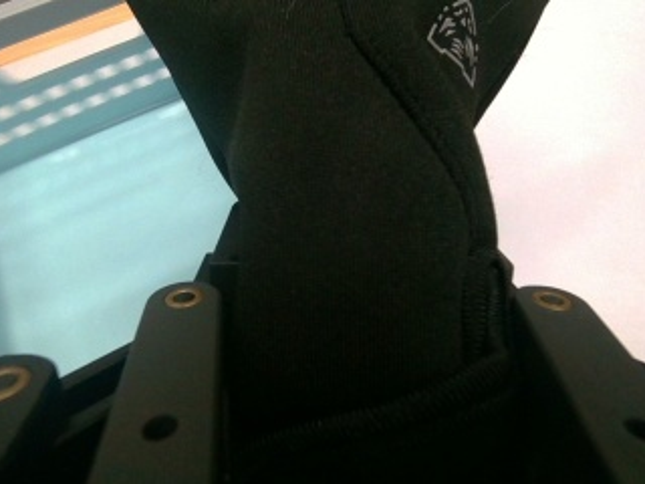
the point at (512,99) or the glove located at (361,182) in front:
glove located at (361,182)
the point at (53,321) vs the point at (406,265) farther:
point at (53,321)
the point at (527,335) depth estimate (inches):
2.8
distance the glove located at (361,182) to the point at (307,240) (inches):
0.5
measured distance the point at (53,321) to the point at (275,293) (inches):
8.2
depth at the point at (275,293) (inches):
3.0
